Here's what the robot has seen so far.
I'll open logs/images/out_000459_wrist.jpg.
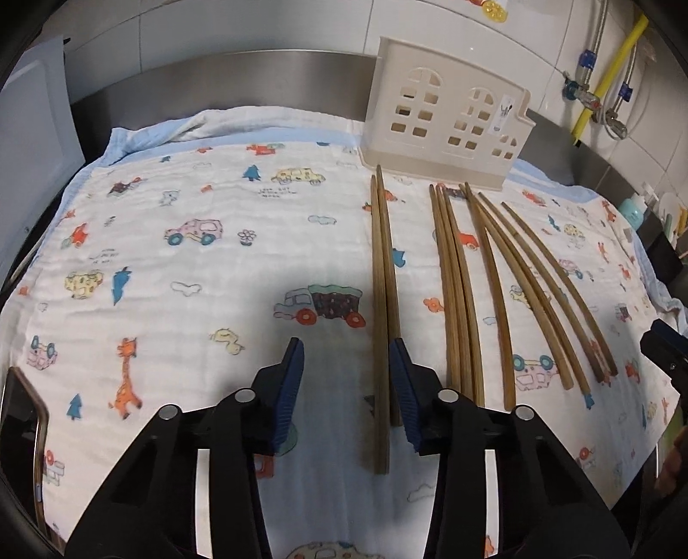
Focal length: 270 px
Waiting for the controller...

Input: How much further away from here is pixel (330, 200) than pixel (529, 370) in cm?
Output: 7.3
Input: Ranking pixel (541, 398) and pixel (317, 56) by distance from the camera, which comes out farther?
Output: pixel (317, 56)
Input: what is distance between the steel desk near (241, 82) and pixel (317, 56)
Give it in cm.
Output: 10.3
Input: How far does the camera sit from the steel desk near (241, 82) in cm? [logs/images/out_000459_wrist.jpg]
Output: 25.3
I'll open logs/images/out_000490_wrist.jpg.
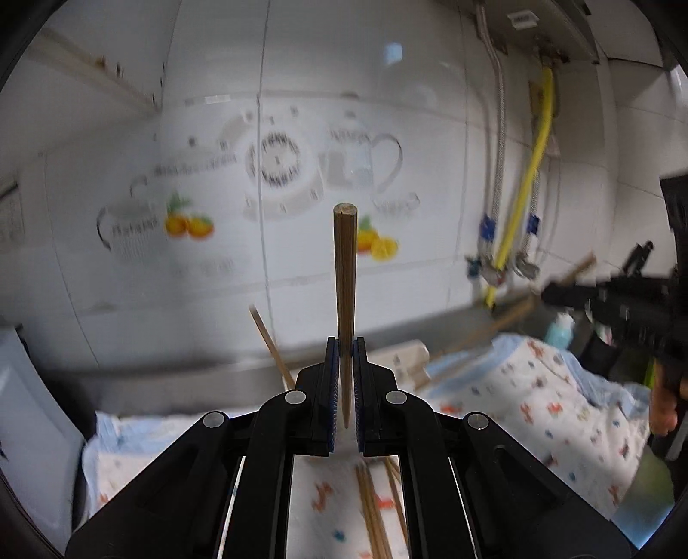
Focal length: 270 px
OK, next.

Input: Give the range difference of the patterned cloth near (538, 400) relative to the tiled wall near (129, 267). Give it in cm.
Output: 12.2
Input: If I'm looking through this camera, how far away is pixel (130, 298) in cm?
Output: 27.4
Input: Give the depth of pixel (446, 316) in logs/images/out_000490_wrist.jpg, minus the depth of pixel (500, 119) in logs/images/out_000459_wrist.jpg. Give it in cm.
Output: 28.1
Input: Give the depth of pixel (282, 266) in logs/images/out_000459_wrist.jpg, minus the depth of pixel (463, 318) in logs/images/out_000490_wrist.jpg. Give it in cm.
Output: -32.9
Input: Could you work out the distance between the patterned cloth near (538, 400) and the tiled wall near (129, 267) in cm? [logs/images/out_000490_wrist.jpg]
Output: 72.3
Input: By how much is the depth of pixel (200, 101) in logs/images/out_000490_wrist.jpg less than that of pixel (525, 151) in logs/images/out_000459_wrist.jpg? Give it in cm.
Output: 13.9
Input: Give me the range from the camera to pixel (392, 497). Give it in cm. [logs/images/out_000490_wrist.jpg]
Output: 26.0
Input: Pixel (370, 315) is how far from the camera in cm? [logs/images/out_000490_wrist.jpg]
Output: 43.4
